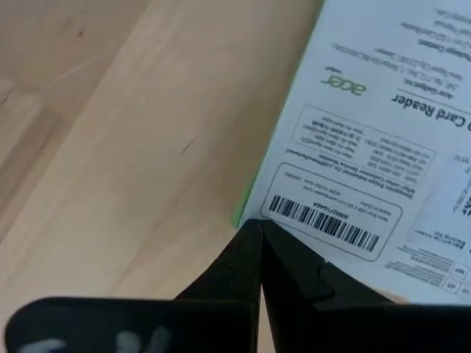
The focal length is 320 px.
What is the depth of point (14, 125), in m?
0.112
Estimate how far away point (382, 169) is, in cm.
9.8
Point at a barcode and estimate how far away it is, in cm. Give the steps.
Pixel: (323, 222)
Edges: (272, 201), (375, 244)
Apparent size = √((375 - 272)² + (244 - 201)²) = 112 px
Real size ≈ 3.6 cm
Depth = focal length · real size / apparent size = 320 · 3.6 / 112 = 10.3 cm
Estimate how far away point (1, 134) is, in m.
0.113
